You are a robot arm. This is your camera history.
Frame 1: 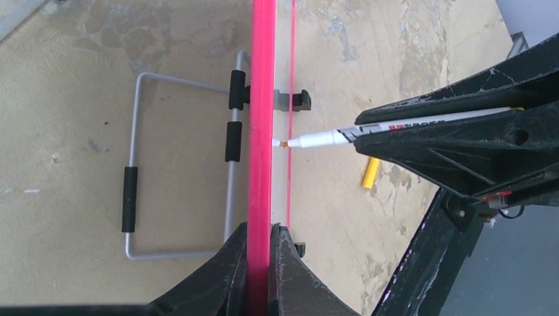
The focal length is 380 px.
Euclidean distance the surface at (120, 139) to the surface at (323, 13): 266 mm
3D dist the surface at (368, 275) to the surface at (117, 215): 308 mm
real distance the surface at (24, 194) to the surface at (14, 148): 33 mm
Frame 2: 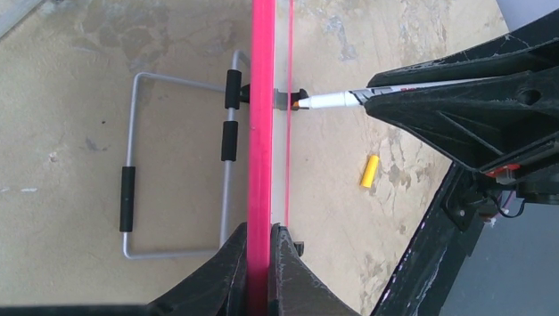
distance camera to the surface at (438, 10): 562 mm
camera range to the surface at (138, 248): 316 mm
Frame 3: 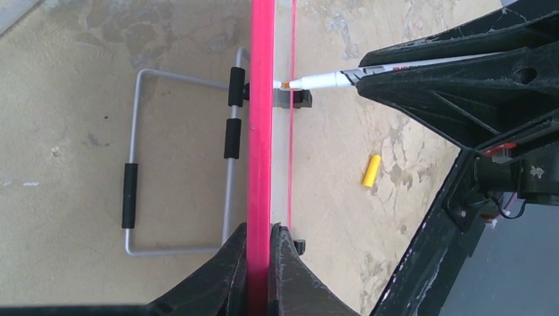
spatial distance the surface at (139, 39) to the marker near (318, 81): 178 mm
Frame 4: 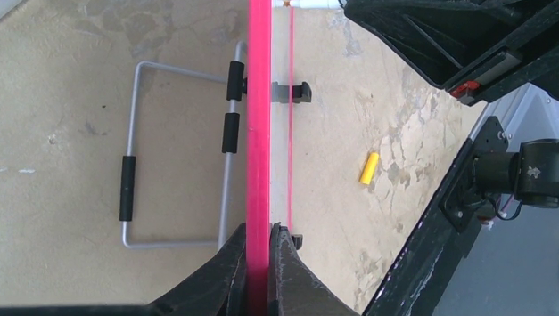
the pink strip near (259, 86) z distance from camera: 102 mm
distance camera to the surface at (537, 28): 182 mm
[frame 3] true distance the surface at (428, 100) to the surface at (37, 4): 279 mm
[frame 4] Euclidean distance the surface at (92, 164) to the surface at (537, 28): 302 mm
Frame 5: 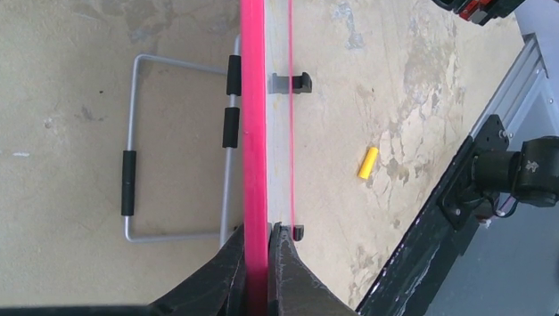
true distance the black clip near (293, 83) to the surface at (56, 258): 258 mm
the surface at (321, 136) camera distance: 428 mm
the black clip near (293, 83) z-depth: 390 mm
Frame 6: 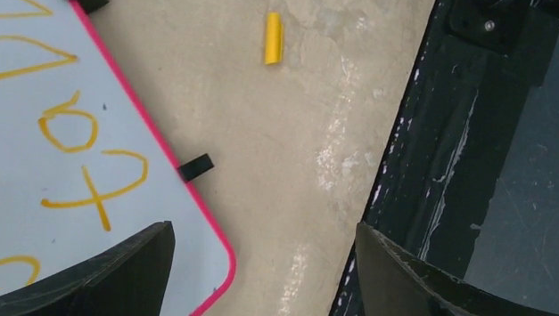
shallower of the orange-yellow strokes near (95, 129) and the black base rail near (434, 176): The orange-yellow strokes
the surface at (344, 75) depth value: 337 mm
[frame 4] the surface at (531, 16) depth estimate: 180 mm
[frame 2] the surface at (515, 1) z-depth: 670 mm
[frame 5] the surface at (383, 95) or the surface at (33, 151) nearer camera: The surface at (33, 151)
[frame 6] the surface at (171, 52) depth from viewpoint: 312 mm
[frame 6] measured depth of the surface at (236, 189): 326 mm
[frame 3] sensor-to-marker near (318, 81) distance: 221 mm
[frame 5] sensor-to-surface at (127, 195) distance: 310 mm
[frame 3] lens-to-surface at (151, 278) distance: 321 mm
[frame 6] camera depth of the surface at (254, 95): 325 mm
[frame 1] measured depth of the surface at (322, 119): 432 mm
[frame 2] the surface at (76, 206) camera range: 292 mm
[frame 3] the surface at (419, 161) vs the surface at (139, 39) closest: The surface at (139, 39)
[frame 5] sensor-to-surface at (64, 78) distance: 287 mm
